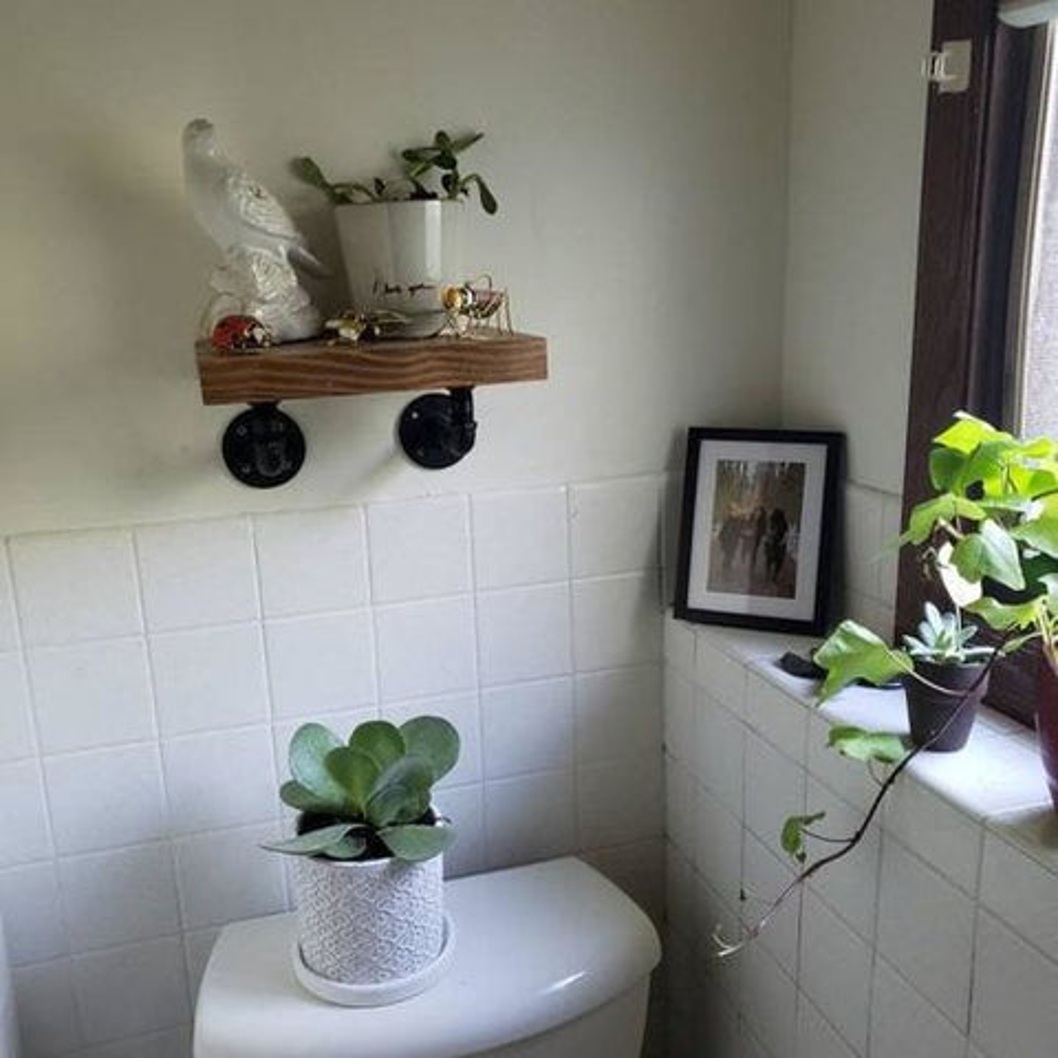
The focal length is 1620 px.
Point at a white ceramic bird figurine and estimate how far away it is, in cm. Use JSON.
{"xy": [247, 241], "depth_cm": 137.1}
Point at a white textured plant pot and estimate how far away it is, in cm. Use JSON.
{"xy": [369, 918], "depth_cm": 141.3}
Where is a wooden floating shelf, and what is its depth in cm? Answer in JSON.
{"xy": [366, 366], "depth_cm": 136.1}
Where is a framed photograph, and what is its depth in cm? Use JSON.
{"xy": [759, 527], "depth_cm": 159.7}
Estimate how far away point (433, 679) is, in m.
1.619
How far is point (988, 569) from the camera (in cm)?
110.6
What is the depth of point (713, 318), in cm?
162.4
